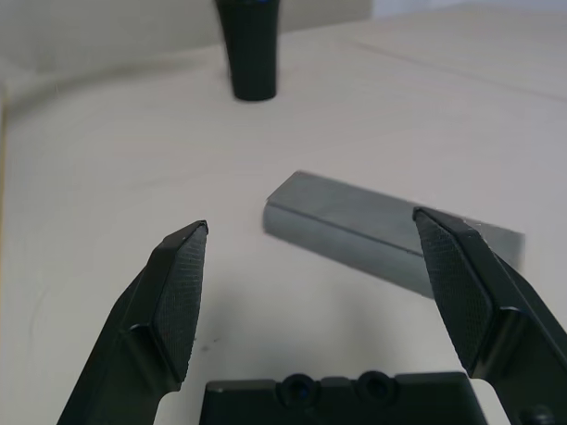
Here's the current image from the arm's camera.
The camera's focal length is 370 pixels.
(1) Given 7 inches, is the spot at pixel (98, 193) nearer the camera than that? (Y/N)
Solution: N
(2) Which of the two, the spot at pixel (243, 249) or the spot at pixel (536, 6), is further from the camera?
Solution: the spot at pixel (536, 6)
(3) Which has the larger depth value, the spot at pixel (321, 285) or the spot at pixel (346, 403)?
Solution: the spot at pixel (321, 285)
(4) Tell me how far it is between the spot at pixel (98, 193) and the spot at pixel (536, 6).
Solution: ~42.5 inches
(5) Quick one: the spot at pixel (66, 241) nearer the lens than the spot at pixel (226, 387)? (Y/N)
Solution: N
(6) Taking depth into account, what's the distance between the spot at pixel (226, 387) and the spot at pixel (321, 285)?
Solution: ~6.4 inches
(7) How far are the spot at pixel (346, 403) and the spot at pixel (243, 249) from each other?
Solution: ~7.5 inches
